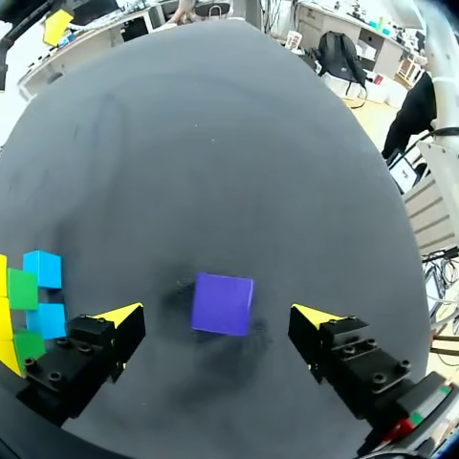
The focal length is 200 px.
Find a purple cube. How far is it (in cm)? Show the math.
Location: (222, 296)
Edges: (193, 301), (250, 307)
Span in the image = sqrt((250 - 193)^2 + (307 - 301)^2) = 57 px
Actual span ≈ 3.0 cm
Distance from the camera = focal length * actual span / span in the image = 200 * 3.0 / 57 = 10.5 cm
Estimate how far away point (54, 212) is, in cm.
16.4
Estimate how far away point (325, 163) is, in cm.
15.1
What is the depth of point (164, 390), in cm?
11.2
